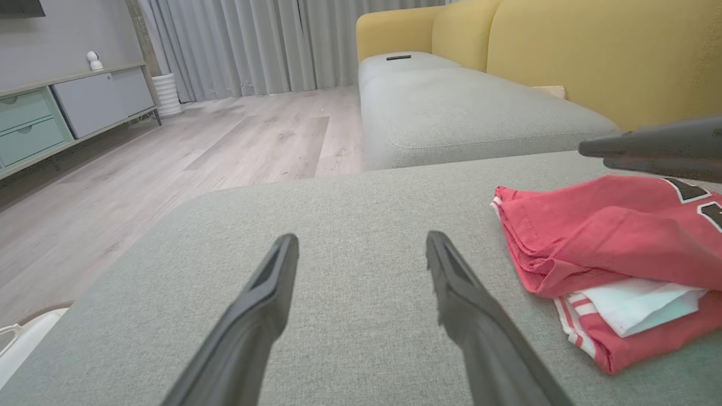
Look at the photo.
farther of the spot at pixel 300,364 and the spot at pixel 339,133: The spot at pixel 339,133.
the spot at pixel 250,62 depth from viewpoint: 3.59 m.
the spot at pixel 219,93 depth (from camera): 3.75 m.
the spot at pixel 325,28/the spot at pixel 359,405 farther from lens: The spot at pixel 325,28.
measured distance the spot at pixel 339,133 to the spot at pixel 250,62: 2.19 m.
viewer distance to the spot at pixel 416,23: 2.65 m.
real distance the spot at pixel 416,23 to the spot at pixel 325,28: 1.25 m.
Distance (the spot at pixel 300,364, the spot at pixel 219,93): 4.11 m.
